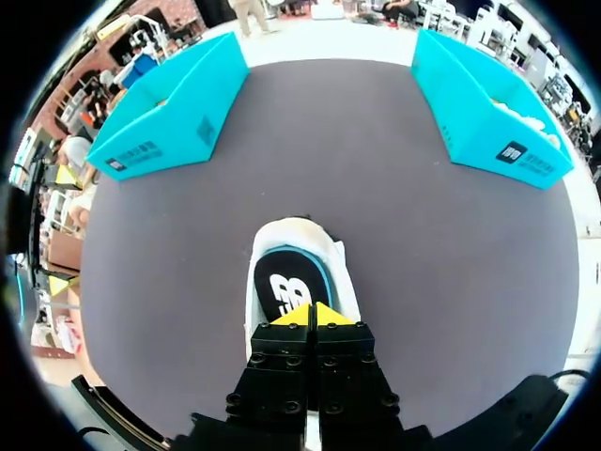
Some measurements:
Question: What's the range from the camera to the spot at pixel x=322, y=177? Use a full sentence.
Answer: The distance from the camera to the spot at pixel x=322, y=177 comes out to 264 millimetres.

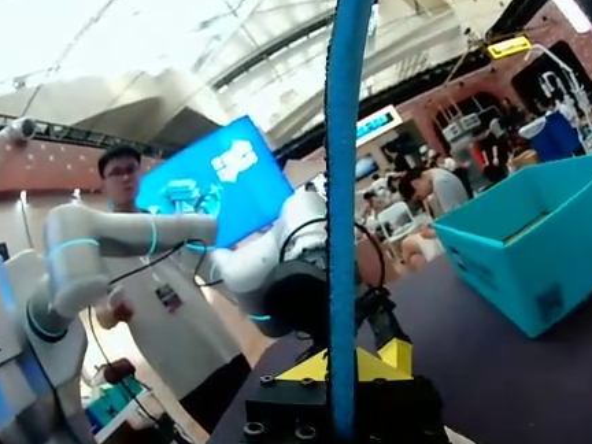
Question: What's the range from the camera to the spot at pixel x=470, y=325? Use a full sentence.
Answer: The distance from the camera to the spot at pixel x=470, y=325 comes out to 381 millimetres.

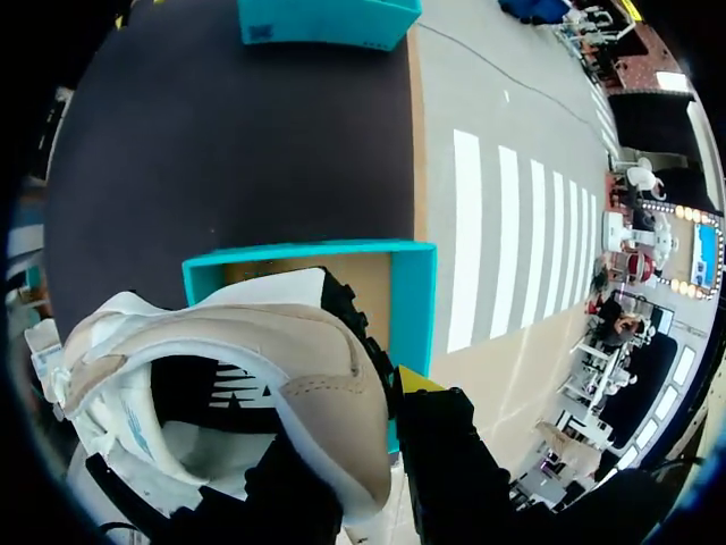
Question: What's the range from the camera to the spot at pixel x=319, y=160? Use a full sentence.
Answer: The distance from the camera to the spot at pixel x=319, y=160 comes out to 344 millimetres.

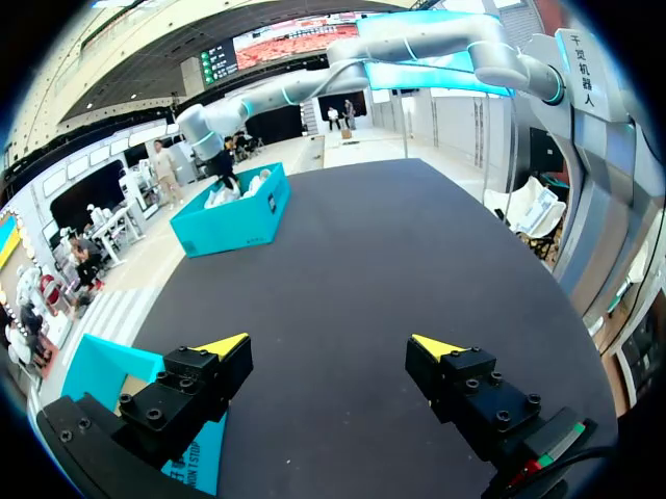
Question: What's the range from the camera to the spot at pixel x=381, y=431? Use a full sentence.
Answer: The distance from the camera to the spot at pixel x=381, y=431 comes out to 194 millimetres.

